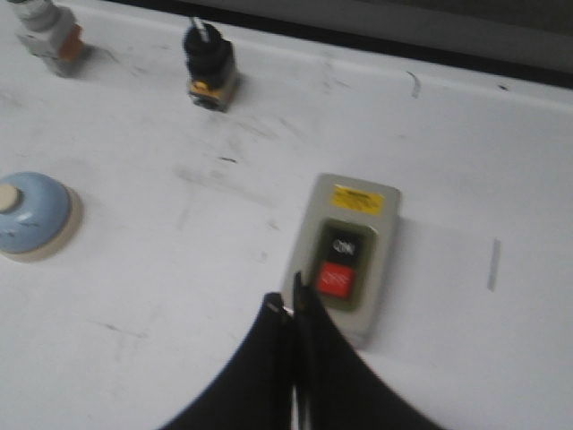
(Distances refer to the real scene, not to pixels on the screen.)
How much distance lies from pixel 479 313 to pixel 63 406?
0.885ft

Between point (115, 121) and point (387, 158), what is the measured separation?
0.219 meters

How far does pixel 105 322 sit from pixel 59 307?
0.034 m

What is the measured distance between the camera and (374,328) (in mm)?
289

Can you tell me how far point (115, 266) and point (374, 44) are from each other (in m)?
0.278

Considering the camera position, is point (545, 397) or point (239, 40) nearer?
point (545, 397)

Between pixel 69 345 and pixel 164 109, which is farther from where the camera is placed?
pixel 164 109

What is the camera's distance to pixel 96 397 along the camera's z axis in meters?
0.275

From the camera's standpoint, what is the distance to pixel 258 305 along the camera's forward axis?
29.6cm

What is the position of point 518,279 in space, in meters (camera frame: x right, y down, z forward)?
(0.159, 0.050, 0.301)

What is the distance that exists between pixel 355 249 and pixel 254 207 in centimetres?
9.8

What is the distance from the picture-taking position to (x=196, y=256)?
311mm

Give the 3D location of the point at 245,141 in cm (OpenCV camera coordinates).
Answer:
(-3.0, -5.0, 35.0)

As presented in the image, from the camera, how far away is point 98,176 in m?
0.339

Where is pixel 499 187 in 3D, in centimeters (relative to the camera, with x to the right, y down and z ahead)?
(15.9, -1.3, 32.9)

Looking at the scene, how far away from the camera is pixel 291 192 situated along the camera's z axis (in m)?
0.330

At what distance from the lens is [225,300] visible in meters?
0.298

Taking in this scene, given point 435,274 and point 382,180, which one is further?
point 382,180

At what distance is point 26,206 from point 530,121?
14.71 inches

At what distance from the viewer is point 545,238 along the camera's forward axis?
1.023ft

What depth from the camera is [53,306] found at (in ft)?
0.980
